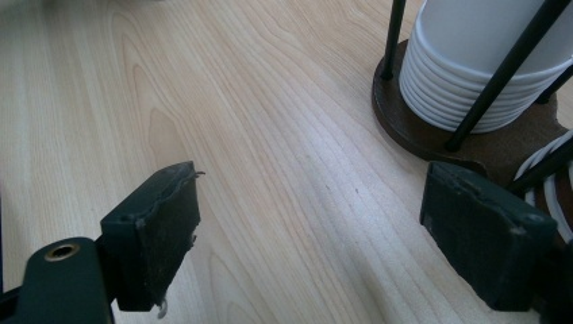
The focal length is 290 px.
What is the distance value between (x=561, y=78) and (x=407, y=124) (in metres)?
0.08

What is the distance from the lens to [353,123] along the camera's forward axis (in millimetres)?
201

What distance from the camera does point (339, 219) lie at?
6.80 inches

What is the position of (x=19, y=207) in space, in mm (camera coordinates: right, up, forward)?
(-190, -33, 209)

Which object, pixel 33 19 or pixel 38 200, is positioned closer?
pixel 38 200

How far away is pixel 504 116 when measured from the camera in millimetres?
158

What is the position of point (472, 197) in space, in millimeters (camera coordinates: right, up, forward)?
(46, -9, 72)

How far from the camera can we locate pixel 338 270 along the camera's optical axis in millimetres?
160

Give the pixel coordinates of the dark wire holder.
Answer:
[466, 149]

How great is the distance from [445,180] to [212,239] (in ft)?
0.45

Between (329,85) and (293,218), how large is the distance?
0.10 metres

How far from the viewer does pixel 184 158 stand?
8.17 inches

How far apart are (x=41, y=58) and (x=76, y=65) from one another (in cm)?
4.6

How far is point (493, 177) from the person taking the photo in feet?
0.53

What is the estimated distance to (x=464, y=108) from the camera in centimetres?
15.4

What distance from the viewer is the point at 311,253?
0.546 feet

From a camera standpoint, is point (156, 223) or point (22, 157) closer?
point (156, 223)

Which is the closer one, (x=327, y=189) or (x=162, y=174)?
(x=162, y=174)
